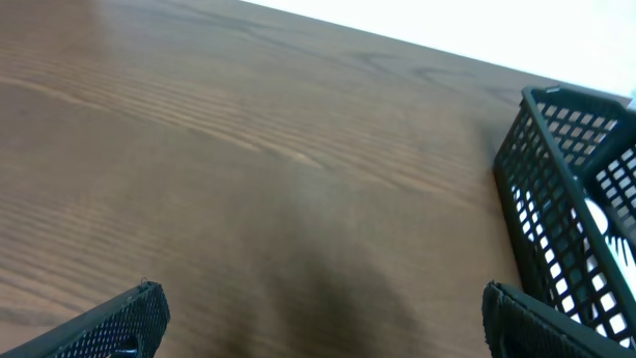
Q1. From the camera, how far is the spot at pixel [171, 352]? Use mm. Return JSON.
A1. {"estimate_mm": 197}

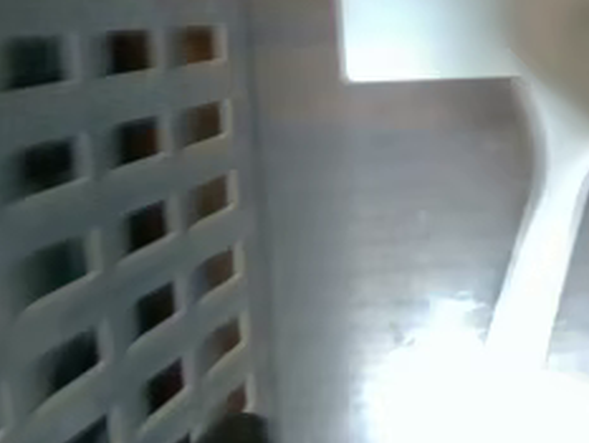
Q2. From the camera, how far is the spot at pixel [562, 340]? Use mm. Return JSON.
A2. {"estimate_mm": 150}

